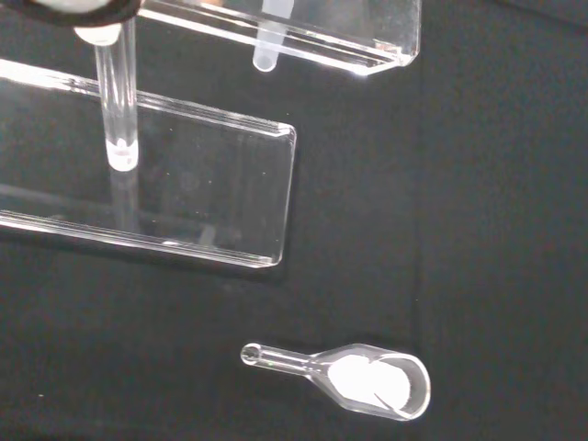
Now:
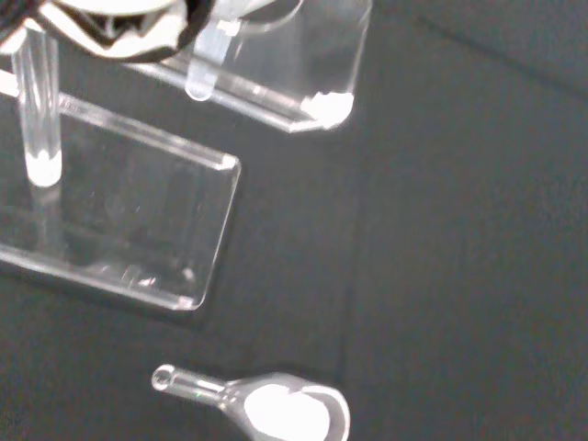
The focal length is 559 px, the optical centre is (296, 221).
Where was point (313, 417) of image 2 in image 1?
[394, 382]
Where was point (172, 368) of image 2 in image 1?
[259, 346]
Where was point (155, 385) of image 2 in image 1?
[245, 361]
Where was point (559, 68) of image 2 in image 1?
out of view
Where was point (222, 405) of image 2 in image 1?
[308, 376]
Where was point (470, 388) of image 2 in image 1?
[544, 347]
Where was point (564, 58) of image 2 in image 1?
out of view
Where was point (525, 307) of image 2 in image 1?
out of view
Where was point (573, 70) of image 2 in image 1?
out of view
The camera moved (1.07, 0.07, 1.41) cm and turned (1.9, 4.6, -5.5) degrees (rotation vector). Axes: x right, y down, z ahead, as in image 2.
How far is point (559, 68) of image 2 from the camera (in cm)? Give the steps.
Match in image 1: out of view, so can't triangulate
Estimated depth ~ 49.5 cm
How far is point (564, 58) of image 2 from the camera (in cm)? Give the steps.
Match in image 1: out of view, so can't triangulate
Estimated depth ~ 50.3 cm
